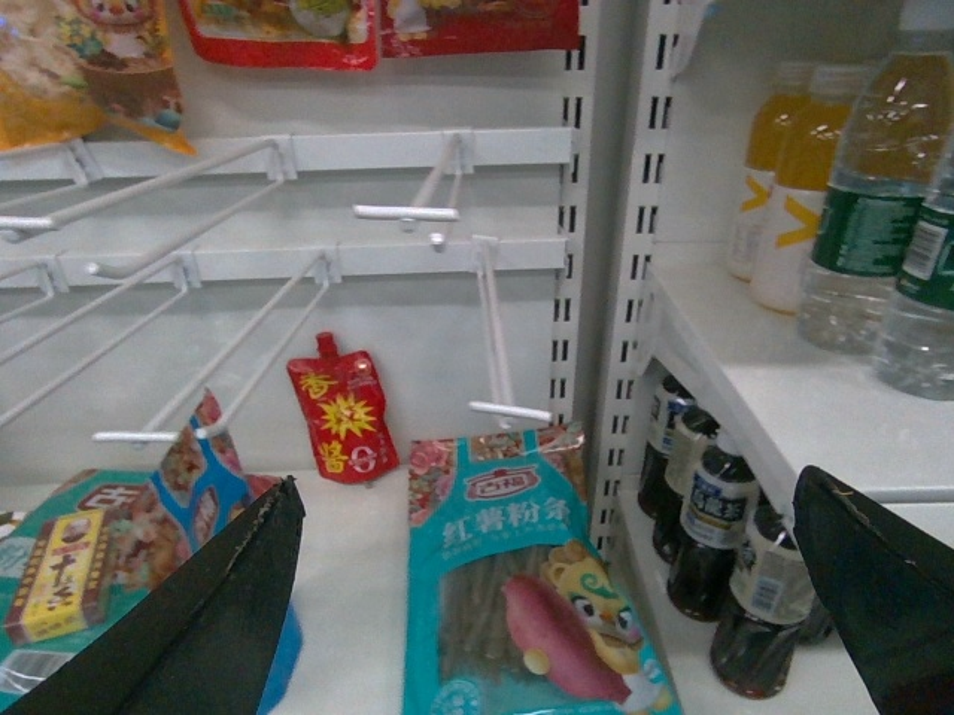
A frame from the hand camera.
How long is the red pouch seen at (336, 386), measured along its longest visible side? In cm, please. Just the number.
17.2
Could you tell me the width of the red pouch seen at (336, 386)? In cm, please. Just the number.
9.0
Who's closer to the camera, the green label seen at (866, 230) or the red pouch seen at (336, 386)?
green label
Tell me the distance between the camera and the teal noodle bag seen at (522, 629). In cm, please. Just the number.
45.4
